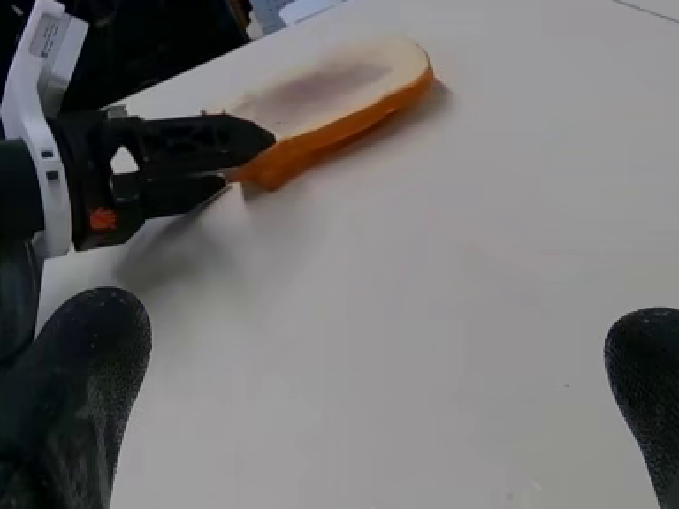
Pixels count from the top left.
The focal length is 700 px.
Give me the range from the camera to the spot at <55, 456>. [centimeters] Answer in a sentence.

I'd estimate 6.7 cm.

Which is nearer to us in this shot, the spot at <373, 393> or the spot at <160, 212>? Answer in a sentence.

The nearer one is the spot at <373, 393>.

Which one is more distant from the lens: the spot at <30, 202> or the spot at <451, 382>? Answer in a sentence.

The spot at <30, 202> is further away.

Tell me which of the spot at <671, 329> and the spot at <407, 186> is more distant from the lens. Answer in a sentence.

The spot at <407, 186> is the farther one.

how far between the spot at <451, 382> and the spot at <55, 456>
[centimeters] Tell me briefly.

approx 19.2 cm

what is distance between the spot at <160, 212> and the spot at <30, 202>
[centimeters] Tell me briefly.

~7.4 cm

